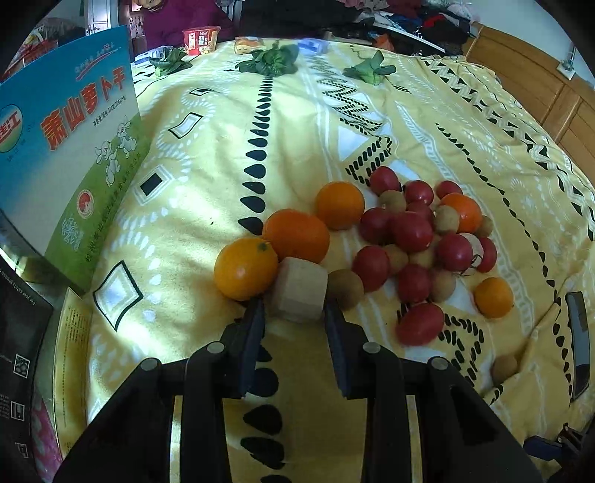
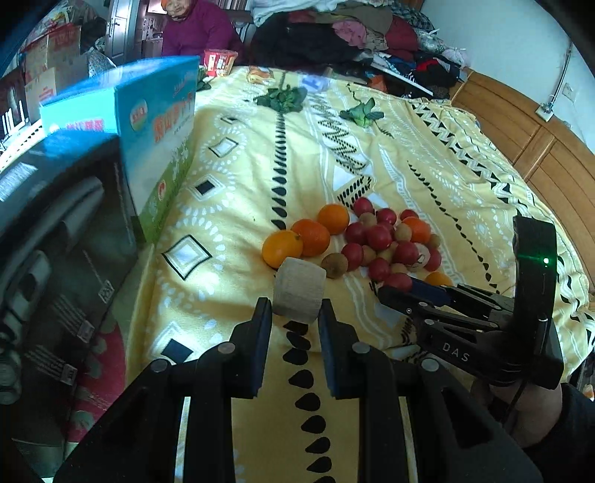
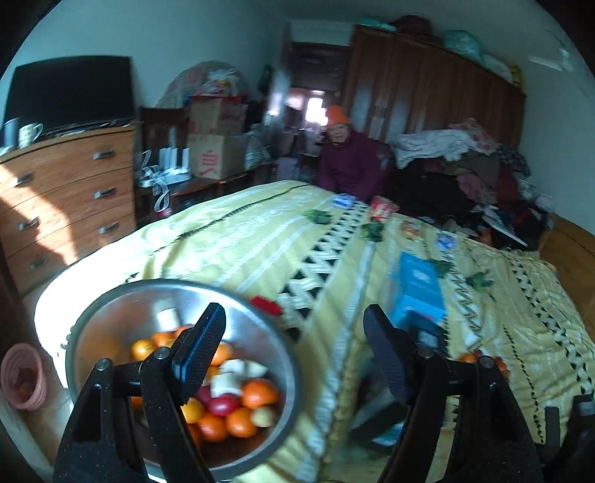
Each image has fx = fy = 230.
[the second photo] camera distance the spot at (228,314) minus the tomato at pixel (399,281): -5 centimeters.
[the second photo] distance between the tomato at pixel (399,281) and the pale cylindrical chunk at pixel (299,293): 13 centimeters.
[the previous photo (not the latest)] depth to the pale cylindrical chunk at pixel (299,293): 11 centimeters.
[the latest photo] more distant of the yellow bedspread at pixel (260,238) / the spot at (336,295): The yellow bedspread at pixel (260,238).
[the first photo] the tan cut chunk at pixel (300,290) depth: 11 centimeters.
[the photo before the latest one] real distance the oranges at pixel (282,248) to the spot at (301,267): 8 centimeters.
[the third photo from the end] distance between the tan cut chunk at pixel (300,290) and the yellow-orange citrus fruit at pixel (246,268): 3 centimeters.
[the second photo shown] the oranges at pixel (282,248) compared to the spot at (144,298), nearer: The spot at (144,298).
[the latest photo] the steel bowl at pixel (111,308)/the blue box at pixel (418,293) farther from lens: The blue box.
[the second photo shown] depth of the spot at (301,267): 12 centimeters.
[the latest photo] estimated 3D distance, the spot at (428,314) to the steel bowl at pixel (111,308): 46 centimeters.
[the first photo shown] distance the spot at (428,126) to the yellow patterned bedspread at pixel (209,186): 34 centimeters.
